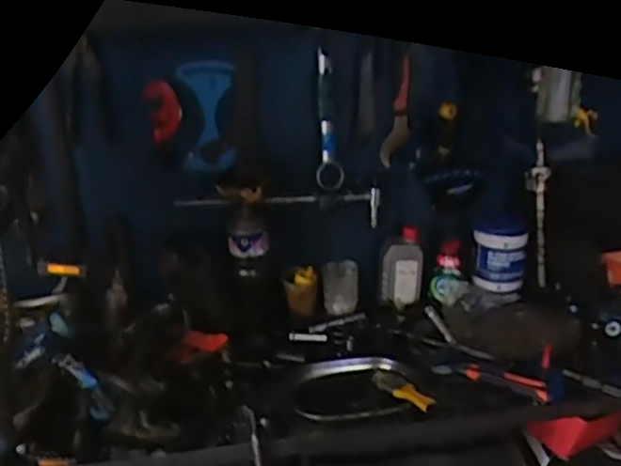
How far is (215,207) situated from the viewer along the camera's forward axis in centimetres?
113.6

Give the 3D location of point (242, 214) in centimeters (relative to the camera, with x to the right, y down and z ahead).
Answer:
(-12.2, -3.3, 115.6)

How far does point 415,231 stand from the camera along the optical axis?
51.14 inches

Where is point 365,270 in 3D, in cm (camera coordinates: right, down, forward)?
(11.1, 7.5, 129.6)

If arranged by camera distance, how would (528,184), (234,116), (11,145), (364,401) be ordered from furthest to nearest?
1. (528,184)
2. (234,116)
3. (364,401)
4. (11,145)

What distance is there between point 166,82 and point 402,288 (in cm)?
59.1

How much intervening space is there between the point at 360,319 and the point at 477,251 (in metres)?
0.27

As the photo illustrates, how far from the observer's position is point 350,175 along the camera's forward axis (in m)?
1.22

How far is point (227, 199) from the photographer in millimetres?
1136

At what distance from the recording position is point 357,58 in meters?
1.17

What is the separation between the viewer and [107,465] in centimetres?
88.9

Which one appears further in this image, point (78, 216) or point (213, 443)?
point (78, 216)

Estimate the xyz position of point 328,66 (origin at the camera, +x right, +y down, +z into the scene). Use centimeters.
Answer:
(3.3, -29.7, 114.7)

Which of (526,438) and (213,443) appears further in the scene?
(526,438)

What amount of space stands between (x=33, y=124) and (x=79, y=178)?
11.7 centimetres

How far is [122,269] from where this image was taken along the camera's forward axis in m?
1.18

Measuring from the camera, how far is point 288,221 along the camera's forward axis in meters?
1.18

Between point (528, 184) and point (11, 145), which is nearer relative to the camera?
point (11, 145)

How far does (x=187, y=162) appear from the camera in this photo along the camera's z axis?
1.14m

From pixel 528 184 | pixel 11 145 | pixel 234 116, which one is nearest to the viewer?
pixel 11 145

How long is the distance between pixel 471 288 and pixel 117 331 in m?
0.68

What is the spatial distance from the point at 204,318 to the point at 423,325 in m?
0.41

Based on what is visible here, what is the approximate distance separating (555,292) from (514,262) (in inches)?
5.31
